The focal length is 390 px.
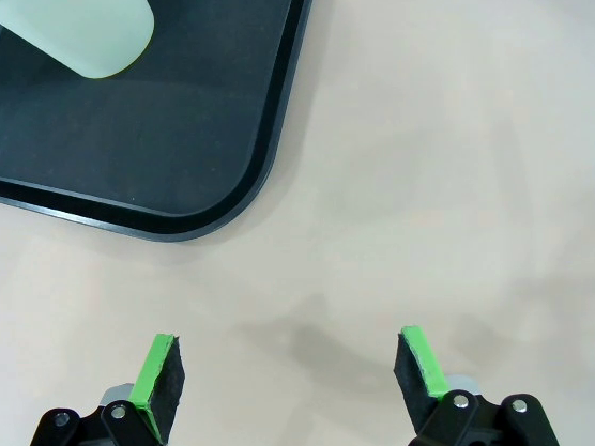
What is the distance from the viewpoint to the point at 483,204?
20.9 centimetres

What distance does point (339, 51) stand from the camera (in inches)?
8.53

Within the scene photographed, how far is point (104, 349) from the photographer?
20.4 cm

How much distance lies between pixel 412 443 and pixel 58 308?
220 mm

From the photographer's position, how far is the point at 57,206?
0.667 ft

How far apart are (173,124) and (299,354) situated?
14.9 cm

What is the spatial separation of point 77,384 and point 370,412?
0.18 metres

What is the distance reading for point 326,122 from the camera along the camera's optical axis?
21.3 cm

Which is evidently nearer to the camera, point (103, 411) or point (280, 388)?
point (103, 411)

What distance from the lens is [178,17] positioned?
218mm

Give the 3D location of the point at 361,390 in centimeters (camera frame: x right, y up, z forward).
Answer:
(3.6, -9.4, 20.1)

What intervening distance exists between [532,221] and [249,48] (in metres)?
0.20

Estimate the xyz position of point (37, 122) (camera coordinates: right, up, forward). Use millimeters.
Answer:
(-175, 69, 215)

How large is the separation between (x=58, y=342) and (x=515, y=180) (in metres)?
0.30

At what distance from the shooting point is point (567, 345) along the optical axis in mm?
202

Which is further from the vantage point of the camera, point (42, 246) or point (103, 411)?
point (42, 246)

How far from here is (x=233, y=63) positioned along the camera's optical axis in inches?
8.46

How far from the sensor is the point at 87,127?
0.702ft

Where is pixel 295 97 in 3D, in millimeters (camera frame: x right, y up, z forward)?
(-1, 72, 214)

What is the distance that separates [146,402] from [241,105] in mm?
168
